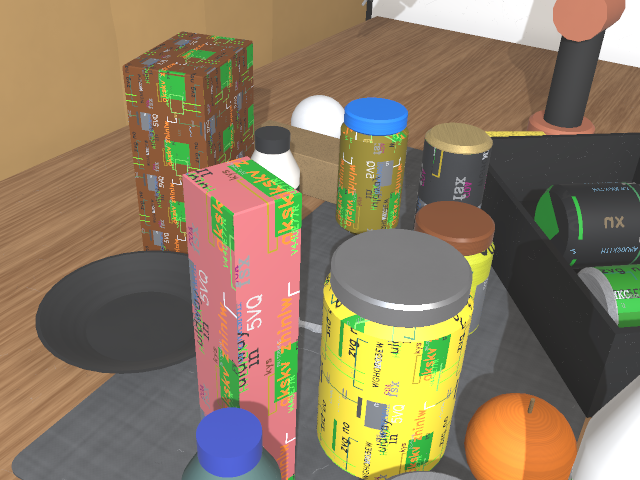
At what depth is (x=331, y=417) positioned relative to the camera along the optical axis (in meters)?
0.418

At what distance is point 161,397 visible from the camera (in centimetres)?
48.3

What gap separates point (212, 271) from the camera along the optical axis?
1.072 ft

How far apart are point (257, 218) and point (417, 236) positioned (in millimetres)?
141

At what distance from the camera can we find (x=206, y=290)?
340 mm

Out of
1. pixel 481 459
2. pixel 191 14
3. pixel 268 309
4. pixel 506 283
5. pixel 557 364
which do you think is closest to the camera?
pixel 268 309

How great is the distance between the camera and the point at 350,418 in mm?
404

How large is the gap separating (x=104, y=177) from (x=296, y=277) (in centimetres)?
48.4

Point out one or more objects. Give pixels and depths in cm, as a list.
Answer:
- box (246, 295): 31.7 cm

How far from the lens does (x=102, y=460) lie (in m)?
0.436

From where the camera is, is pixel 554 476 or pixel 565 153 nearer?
pixel 554 476

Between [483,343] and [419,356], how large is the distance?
0.627 feet

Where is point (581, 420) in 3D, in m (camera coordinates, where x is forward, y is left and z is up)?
(0.479, -0.179, -0.124)

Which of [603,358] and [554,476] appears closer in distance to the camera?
[554,476]

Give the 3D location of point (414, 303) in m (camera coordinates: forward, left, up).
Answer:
(0.358, -0.048, -0.033)

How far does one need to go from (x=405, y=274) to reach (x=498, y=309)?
229 millimetres

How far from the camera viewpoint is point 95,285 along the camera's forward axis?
1.858 ft

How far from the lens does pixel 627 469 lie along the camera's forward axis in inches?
10.33
